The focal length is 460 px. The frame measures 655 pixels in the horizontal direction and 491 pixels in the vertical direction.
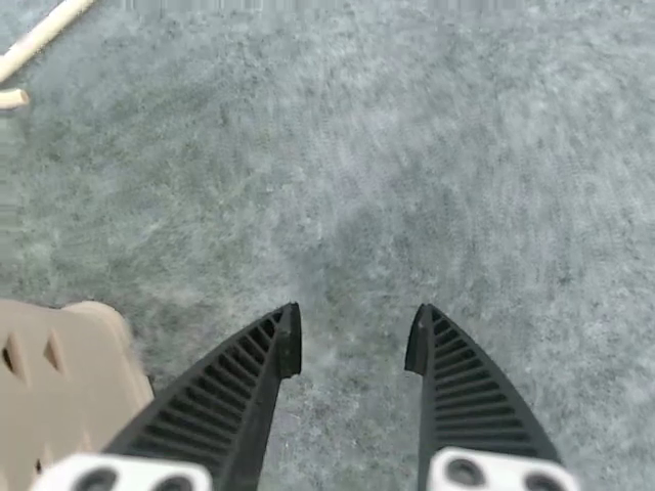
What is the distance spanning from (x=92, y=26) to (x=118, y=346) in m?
0.134

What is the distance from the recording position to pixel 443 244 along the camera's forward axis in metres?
0.176

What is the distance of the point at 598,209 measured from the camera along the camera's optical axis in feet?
0.584

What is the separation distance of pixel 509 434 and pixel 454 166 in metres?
0.118

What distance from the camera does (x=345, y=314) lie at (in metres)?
0.170

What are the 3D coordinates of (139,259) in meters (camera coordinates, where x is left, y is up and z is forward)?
(0.069, -0.007, 0.175)

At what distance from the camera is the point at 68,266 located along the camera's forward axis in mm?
175

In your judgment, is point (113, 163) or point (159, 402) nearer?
point (159, 402)

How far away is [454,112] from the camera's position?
18.6cm

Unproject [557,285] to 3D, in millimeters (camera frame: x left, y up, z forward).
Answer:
(-86, -16, 172)

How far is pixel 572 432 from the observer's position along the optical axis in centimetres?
16.2

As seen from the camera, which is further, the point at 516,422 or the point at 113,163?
the point at 113,163

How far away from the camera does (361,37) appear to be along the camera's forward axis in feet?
0.636

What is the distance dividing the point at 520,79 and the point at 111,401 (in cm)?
19.0

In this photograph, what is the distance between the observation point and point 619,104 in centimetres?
18.6

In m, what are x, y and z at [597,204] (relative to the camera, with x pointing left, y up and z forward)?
(-0.105, 0.014, 0.178)

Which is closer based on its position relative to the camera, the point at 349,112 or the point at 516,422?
the point at 516,422

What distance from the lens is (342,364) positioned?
167mm

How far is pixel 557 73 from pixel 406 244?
9.5 centimetres

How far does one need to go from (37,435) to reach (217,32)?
0.160 metres

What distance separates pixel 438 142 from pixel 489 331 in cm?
7.5
